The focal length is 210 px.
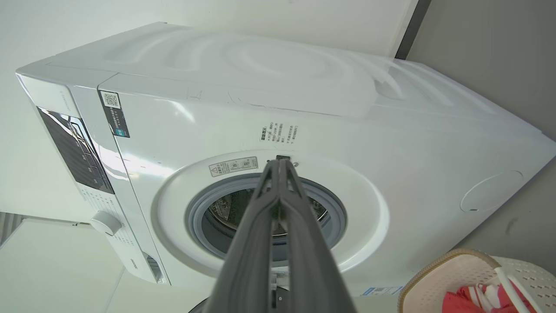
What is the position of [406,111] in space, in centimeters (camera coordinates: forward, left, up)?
(33.1, -20.3, 6.7)

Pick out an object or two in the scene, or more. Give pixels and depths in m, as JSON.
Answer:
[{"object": "red clothes", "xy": [464, 300], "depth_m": 0.417}, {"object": "basket", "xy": [438, 267], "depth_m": 0.407}]

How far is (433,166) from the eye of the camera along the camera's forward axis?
0.336 metres

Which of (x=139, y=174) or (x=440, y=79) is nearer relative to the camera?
(x=139, y=174)

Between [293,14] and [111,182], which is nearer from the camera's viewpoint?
[111,182]

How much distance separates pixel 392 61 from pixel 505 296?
65.5 centimetres

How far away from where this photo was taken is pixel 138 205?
388mm

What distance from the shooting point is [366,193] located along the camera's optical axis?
15.74 inches

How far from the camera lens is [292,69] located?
423 millimetres

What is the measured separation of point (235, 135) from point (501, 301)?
0.583 metres

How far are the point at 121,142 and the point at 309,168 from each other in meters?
0.286

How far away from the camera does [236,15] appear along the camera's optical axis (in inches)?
28.55

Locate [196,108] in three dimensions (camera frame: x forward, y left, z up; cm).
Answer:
(26.9, 10.1, 5.8)

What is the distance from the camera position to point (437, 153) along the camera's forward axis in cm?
32.1

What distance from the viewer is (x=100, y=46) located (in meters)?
0.368

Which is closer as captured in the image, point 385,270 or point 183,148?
point 183,148

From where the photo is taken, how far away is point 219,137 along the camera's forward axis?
295mm

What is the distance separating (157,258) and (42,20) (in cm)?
88.8
